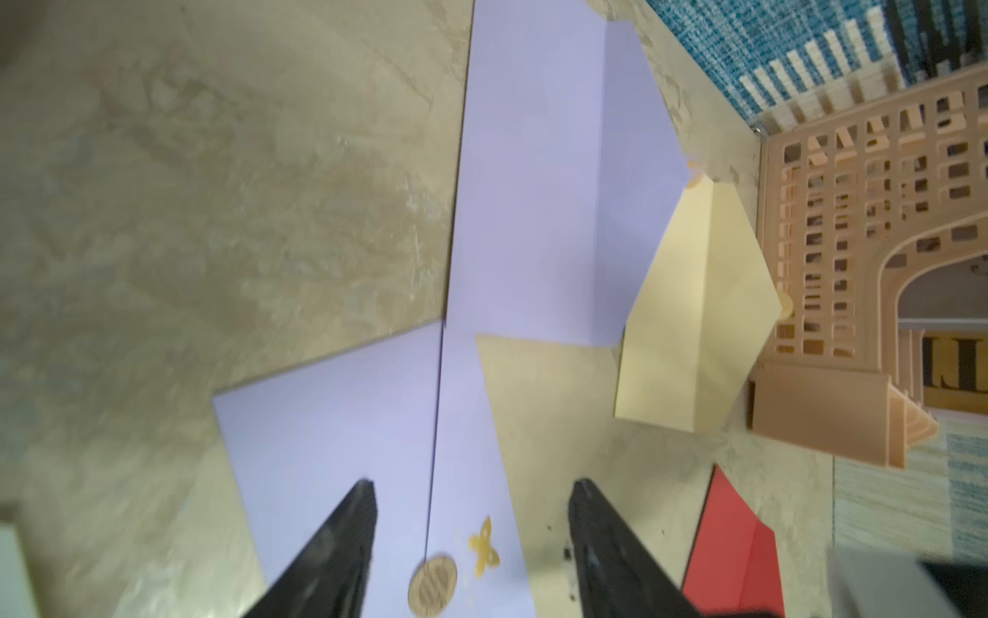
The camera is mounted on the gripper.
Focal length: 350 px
to get to the round gold seal near column 434, row 582, which way does the gripper go and how far on each axis
Answer in cm. Return JSON. Use signs: + is left and up and forward.
Answer: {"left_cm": 2.0, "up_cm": -9.3, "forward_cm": 2.5}
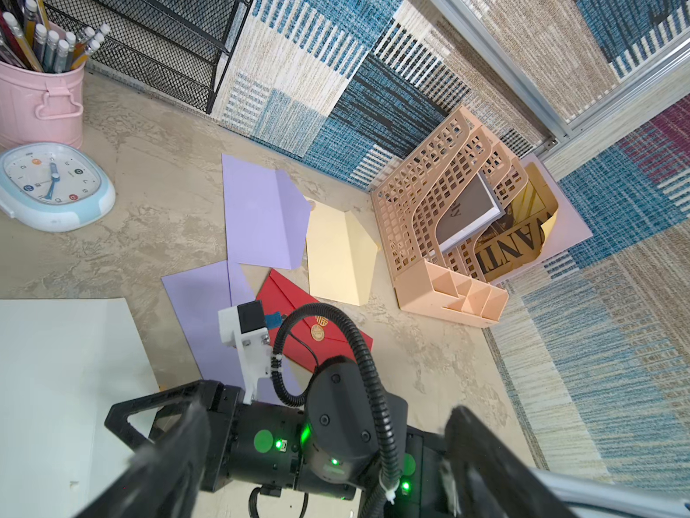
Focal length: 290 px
to get to the clock near column 49, row 187, which way does the gripper go and how far on each axis
Answer in cm. Return JSON. Positive means left and up and forward.
Answer: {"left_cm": 30.6, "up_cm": 0.4, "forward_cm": 25.3}
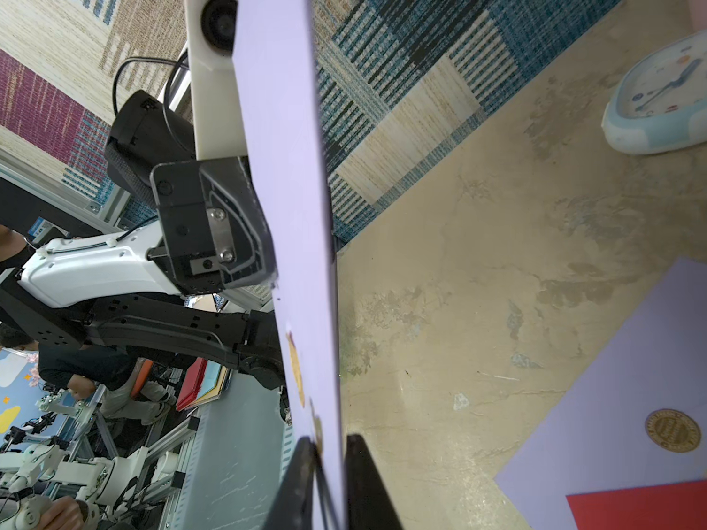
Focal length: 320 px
to get to the small clock near column 691, row 92, which way does the gripper go and how far on each axis
Answer in cm. Return JSON. Positive means left and up and forward.
Answer: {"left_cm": -29.7, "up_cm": 10.0, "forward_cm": 23.6}
